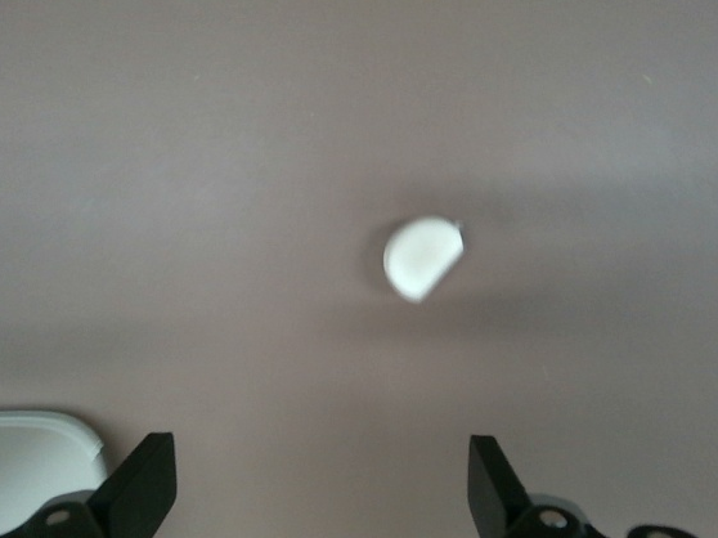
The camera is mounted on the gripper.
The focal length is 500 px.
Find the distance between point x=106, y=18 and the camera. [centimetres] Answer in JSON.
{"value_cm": 36.3}
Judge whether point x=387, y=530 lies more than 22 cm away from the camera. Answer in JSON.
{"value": true}
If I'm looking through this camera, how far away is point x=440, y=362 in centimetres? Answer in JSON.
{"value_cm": 41.3}
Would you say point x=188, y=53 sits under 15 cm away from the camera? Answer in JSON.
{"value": false}
